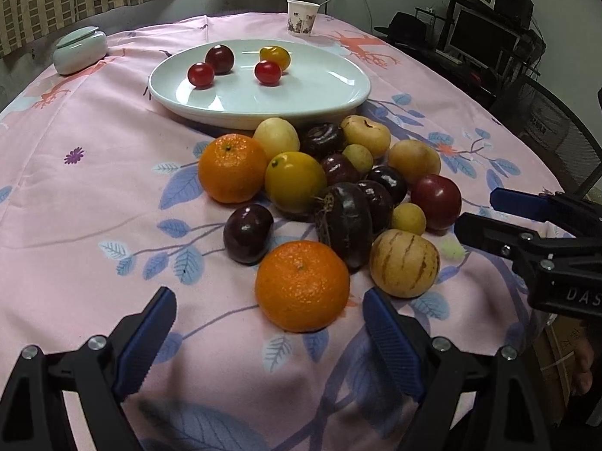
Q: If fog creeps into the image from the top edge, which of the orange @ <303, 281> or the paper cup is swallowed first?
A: the paper cup
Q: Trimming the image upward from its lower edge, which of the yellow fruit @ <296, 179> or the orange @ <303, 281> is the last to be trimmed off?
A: the yellow fruit
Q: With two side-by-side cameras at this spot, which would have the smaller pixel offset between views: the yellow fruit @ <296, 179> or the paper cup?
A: the paper cup
